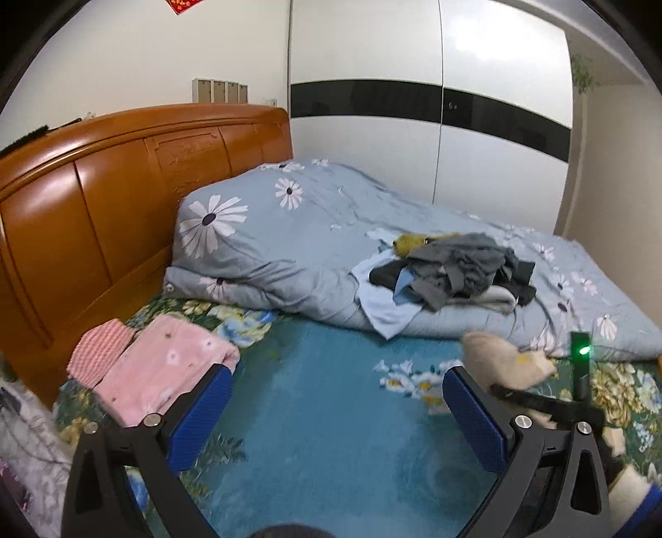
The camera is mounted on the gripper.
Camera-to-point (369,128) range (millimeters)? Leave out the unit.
1342
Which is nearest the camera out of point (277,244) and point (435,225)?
point (277,244)
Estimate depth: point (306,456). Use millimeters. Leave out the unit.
348
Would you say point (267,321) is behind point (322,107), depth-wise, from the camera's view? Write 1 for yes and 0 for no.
0
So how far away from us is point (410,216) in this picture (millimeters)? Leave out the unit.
1115
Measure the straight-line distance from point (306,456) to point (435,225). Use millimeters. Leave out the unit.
1023
